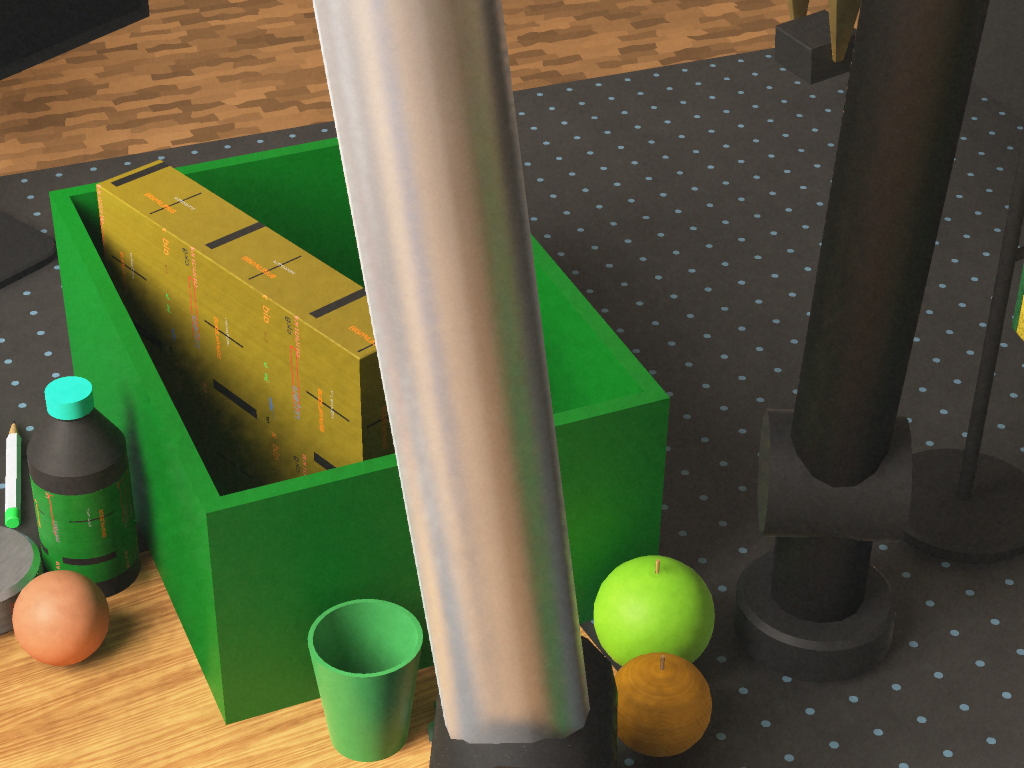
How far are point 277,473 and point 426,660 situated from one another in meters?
0.178

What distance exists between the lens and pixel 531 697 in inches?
40.33

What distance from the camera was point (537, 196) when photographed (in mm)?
1795

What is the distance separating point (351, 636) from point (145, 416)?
19.5 centimetres

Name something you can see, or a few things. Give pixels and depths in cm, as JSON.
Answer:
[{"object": "ball", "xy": [60, 617], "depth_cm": 125.2}, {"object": "bottle", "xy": [83, 490], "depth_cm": 128.8}]

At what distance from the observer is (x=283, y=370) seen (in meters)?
1.310

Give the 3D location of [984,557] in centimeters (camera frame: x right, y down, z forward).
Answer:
(32.7, 12.0, 138.2)

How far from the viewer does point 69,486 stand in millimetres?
1285

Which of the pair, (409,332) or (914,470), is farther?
(914,470)

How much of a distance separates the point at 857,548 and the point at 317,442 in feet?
1.168

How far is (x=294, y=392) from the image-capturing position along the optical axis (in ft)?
4.299

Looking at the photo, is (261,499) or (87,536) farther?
(87,536)

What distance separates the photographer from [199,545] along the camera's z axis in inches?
46.99

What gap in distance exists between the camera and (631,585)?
1258 mm

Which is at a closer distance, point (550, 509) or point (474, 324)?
point (474, 324)

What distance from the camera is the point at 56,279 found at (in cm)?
167.0

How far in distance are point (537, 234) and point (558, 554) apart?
777 mm

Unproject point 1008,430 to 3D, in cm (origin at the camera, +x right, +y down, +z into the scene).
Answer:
(37.7, 3.5, 151.6)
